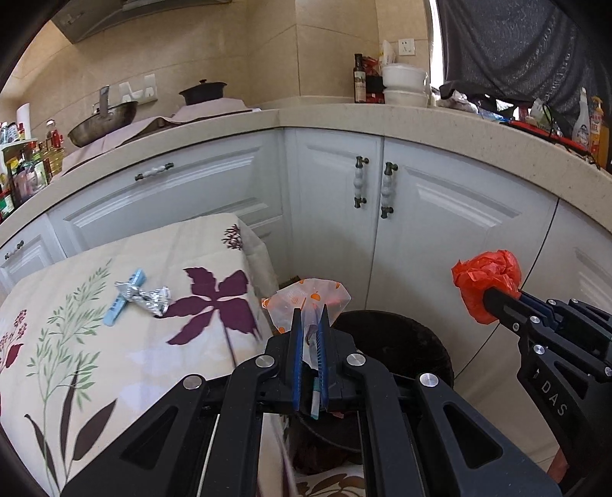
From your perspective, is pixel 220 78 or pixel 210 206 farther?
pixel 220 78

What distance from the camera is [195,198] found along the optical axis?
2.044 ft

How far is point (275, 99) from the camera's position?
2.719 feet

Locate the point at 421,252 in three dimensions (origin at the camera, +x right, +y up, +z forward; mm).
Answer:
(224, 9, 432)

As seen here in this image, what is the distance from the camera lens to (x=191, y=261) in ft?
0.923

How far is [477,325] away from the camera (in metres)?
0.354

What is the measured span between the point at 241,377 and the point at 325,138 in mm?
582

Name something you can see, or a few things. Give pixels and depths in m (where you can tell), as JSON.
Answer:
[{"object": "bin", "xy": [394, 344], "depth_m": 0.416}, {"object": "clear wrapper", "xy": [306, 296]}, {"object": "tabletop", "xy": [126, 344], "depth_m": 0.169}, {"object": "foil wrapper", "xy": [147, 294], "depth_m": 0.205}, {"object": "white cabinets", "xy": [440, 229], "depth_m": 0.375}, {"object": "blue strip", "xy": [113, 312], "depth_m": 0.195}]

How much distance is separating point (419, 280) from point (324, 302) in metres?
0.403

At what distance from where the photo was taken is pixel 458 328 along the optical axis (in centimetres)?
39.9

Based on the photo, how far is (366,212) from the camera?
52.5cm

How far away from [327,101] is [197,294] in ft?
2.772

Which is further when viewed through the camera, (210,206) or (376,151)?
(210,206)

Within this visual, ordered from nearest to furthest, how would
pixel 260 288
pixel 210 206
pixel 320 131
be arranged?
pixel 260 288, pixel 320 131, pixel 210 206

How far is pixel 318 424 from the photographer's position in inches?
13.77

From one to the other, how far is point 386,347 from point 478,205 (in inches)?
12.36

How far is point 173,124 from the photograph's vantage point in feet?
1.674

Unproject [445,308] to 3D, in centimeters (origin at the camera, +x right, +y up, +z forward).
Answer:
(27.9, -10.6, 41.8)
